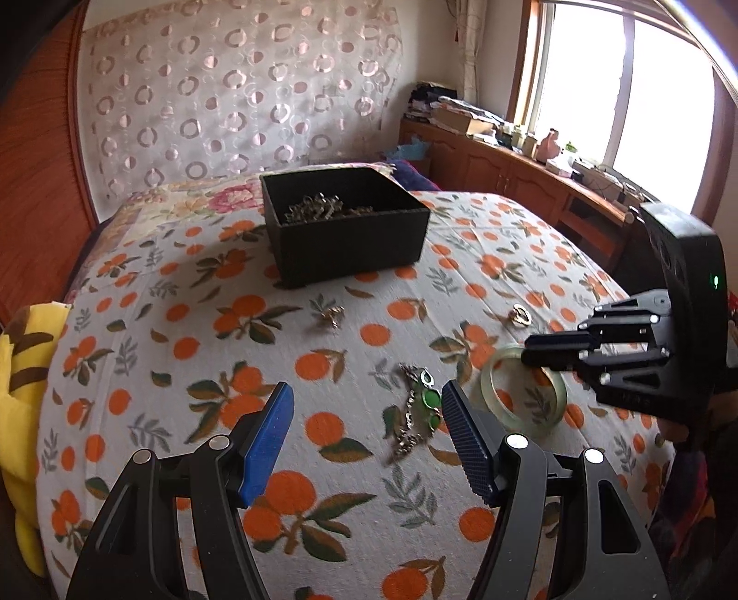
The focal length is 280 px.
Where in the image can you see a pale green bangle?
(524, 395)

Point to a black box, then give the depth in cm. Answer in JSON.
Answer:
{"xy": [344, 224], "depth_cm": 20.0}

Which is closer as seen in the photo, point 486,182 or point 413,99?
point 486,182

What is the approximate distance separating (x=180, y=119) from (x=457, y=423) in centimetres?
216.7

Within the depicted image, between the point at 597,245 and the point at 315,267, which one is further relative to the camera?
the point at 597,245

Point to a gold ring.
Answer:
[519,316]

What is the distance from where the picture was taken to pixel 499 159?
4.236 feet

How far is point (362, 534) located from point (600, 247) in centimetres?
137.7

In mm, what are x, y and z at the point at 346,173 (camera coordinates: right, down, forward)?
(-25, -158, 291)

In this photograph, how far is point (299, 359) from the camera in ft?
0.580

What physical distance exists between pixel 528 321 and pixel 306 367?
0.187m

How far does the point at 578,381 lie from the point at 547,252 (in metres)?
0.217

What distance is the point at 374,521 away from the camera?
0.112m

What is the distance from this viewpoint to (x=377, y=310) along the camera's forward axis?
0.216 m

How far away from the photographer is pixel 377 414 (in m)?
0.155

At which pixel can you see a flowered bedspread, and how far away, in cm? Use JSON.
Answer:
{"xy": [185, 203], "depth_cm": 92.3}

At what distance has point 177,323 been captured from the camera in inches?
7.25

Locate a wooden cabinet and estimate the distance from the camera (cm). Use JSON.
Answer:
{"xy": [521, 176], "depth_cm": 120.5}

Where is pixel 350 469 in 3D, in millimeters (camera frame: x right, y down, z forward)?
(-9, 80, 131)

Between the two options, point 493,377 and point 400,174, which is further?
point 400,174

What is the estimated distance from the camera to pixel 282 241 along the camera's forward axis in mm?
189

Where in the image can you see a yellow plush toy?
(23,369)

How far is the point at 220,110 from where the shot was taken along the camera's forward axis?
1332 millimetres
